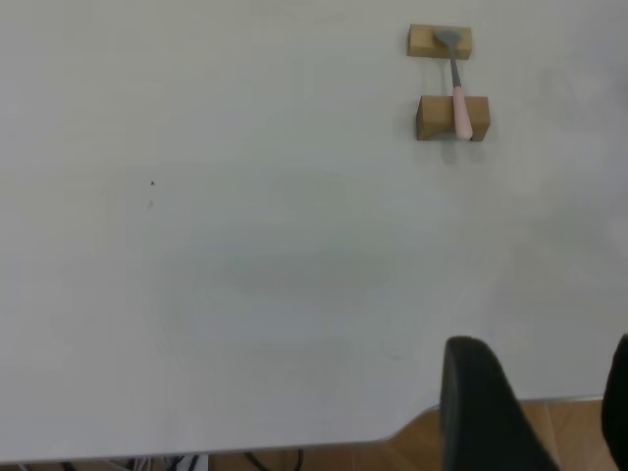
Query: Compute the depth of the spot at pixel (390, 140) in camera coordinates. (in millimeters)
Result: I'd say 553 mm.
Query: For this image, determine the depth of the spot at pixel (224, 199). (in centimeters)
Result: It's roughly 52.6 cm from the lens.
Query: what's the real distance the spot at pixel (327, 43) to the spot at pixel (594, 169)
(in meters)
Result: Just about 0.279 m.
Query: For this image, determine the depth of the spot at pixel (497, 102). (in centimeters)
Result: 57.0 cm, roughly.
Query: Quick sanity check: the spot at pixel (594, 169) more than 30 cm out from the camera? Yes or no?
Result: Yes.
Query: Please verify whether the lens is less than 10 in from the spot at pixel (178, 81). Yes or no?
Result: No.
